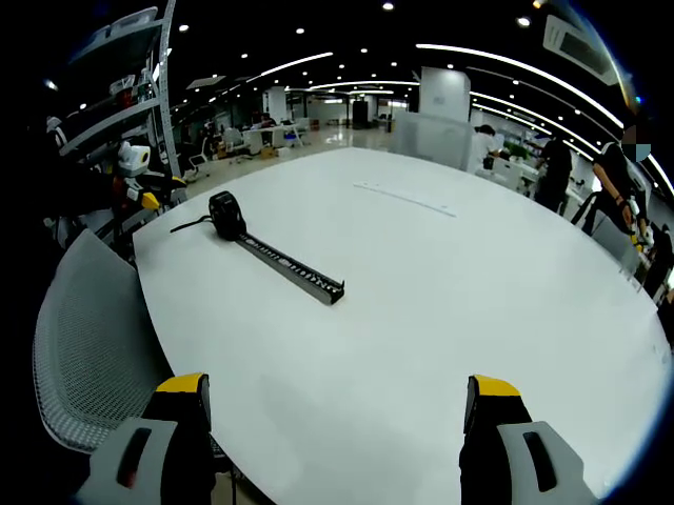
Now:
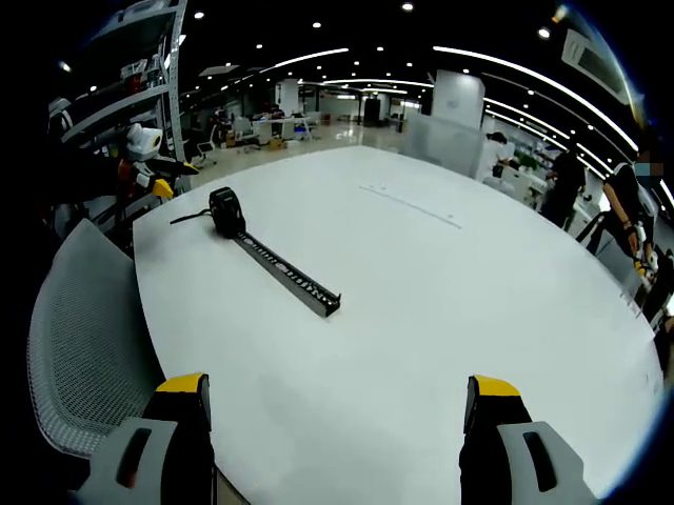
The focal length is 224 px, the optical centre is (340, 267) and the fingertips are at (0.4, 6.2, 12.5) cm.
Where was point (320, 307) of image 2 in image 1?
[325, 296]
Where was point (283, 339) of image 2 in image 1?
[290, 329]
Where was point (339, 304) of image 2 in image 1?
[343, 291]
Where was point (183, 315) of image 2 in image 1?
[189, 314]
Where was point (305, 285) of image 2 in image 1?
[309, 276]
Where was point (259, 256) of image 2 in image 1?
[262, 254]
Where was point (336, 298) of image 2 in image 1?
[340, 285]
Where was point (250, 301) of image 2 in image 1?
[255, 296]
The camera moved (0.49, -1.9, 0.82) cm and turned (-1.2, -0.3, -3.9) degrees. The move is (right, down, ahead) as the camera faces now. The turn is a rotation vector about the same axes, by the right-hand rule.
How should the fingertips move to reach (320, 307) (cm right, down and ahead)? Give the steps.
In image 1: (325, 296)
Lens distortion: small
Corrected for the turn = (325, 296) rotated by (1.2, 0.3, 3.9) degrees = (324, 290)
Shift in y = 290 − 307 = -17 px
Pixels from centre = 290 − 267 = 23 px
Depth = (focal length × move down − pixels from centre × move ahead) ÷ shift = (224 × (-1.9) − 23 × 0.82) ÷ (-17) = (-425.6 − 18.86) ÷ (-17) = -444.46 ÷ (-17) = 26.1 cm
Right of the camera = (x − centre x) × depth ÷ focal length = (320 − 340) × 26.1 ÷ 224 = -2.3 cm
Down from the camera = (y − centre y) × depth ÷ focal length = (307 − 267) × 26.1 ÷ 224 = 4.7 cm
From the fingertips = (right, down, depth) − fingertips = (-2.3, 4.7, 26.1) − (0.4, 6.2, 12.5) = (-2.7, -1.5, 13.6) cm
Would closing now pinch that exact spot? no
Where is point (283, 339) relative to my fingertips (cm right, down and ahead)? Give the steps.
In image 1: (290, 329)
Lens distortion: too large to triangulate
Depth by eye ≈ 23.2 cm
Right of the camera ≈ -6.2 cm
Down from the camera ≈ 7.9 cm
From the fingertips = (right, down, depth) − fingertips = (-6.2, 7.9, 23.2) − (0.4, 6.2, 12.5) = (-6.6, 1.7, 10.7) cm
Would closing now pinch that exact spot? no
